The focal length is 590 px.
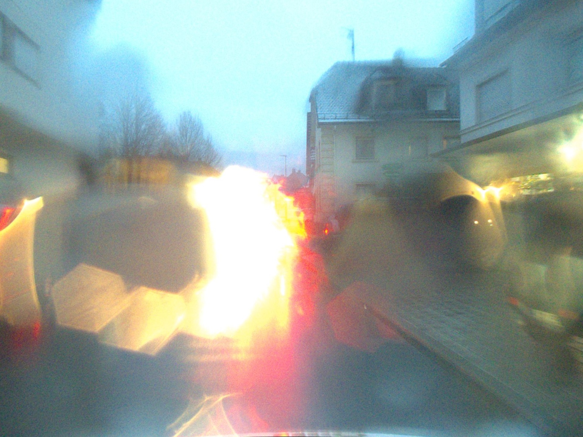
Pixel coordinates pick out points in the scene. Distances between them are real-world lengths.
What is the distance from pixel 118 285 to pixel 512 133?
20158 mm

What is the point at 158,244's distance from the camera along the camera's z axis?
29.9m

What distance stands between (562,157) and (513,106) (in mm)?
3134

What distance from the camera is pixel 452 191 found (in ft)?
113

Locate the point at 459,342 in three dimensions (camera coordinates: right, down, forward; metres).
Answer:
(2.06, 1.45, 7.24)

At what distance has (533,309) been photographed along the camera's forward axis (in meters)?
6.28

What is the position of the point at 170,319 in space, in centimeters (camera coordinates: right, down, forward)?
(-176, 140, 860)

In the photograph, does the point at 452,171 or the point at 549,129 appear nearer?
the point at 549,129

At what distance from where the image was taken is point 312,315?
360 inches

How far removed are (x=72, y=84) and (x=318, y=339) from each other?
1726cm

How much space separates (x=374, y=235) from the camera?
14.6m

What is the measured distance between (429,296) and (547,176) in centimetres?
1027

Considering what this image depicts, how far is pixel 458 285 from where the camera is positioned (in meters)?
12.3

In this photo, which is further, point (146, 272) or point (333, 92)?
point (333, 92)

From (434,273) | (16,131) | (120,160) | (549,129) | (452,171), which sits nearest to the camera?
(434,273)

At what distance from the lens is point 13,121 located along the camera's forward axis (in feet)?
52.1

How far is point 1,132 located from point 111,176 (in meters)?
12.4

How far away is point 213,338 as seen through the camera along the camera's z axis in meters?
7.46

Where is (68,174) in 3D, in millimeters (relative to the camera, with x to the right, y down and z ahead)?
(-8965, -1675, 23622)

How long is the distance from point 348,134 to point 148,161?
458 inches

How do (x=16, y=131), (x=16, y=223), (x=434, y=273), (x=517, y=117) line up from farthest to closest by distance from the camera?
(x=517, y=117) → (x=16, y=131) → (x=434, y=273) → (x=16, y=223)

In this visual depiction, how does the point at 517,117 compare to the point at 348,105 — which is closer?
the point at 517,117

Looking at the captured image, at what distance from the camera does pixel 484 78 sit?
69.2 ft
